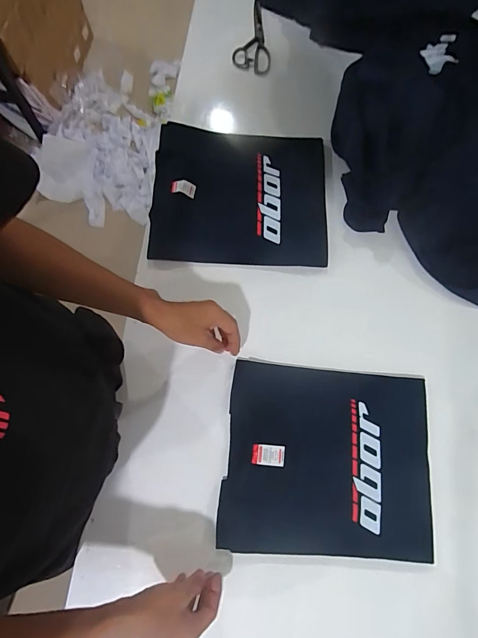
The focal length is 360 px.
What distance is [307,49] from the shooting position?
3.067 ft

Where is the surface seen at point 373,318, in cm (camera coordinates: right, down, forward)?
(25.2, -0.1, 66.6)

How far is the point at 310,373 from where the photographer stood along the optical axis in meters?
0.63

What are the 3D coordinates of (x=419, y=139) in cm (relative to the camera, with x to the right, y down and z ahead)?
(33.5, -33.1, 67.1)

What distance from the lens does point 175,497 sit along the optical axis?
569 millimetres

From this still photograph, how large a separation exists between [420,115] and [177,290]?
1.807 feet

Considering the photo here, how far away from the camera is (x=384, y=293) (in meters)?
0.68

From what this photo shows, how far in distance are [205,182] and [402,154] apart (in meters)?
0.38

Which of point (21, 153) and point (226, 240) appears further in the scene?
point (226, 240)

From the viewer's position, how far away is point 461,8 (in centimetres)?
71.8

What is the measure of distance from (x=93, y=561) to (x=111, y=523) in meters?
0.05

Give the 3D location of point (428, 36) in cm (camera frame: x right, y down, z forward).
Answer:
(41.4, -61.2, 79.6)

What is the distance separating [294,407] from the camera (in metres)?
0.62

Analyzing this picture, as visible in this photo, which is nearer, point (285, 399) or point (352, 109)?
point (285, 399)

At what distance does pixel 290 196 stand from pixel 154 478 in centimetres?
56.6

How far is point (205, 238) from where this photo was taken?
70.1cm

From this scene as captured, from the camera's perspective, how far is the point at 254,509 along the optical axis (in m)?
0.55

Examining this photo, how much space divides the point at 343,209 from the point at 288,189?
11.5cm

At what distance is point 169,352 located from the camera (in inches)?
24.96

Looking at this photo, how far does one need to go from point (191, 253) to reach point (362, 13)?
61.2cm

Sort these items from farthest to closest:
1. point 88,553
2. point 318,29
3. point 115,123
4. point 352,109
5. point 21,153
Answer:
1. point 115,123
2. point 318,29
3. point 352,109
4. point 88,553
5. point 21,153

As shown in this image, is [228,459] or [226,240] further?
[226,240]

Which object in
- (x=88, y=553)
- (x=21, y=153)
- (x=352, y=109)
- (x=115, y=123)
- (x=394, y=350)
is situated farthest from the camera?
(x=115, y=123)
